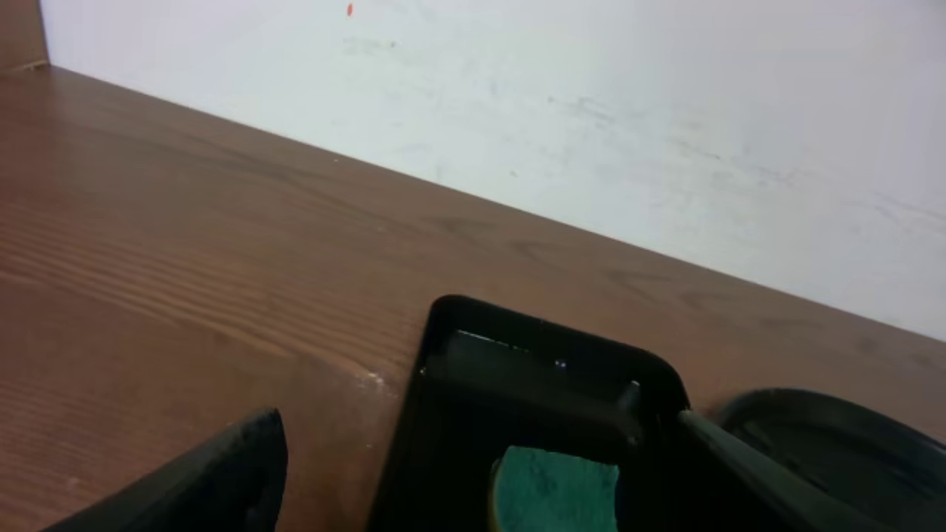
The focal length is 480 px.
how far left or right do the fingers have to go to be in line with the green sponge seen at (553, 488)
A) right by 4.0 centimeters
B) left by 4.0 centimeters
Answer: A)
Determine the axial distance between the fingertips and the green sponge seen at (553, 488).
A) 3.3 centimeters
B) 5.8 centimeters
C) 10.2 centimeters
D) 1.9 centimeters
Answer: C)
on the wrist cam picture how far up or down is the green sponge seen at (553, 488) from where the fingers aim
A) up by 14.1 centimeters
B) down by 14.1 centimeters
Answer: B)
